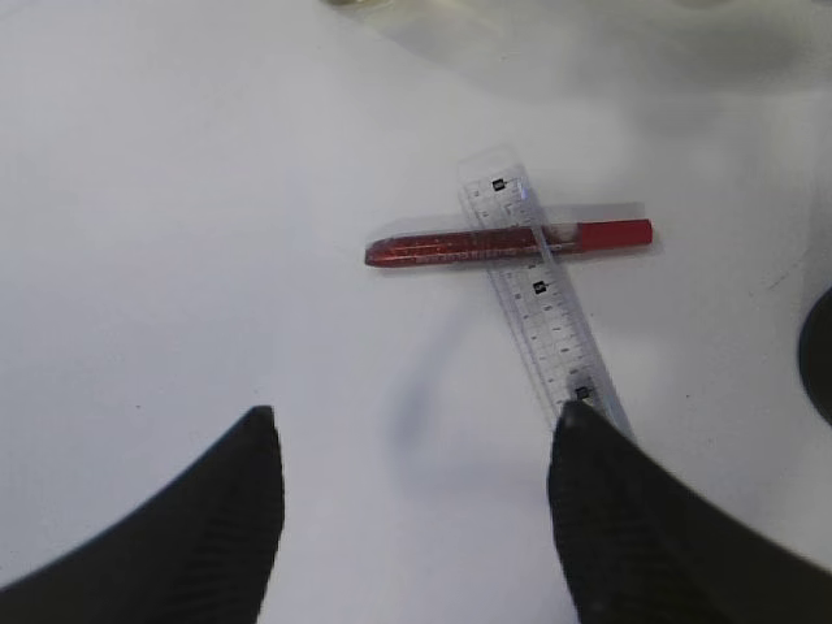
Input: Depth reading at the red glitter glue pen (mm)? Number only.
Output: 288
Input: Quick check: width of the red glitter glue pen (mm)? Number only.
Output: 14
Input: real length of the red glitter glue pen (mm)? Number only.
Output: 130
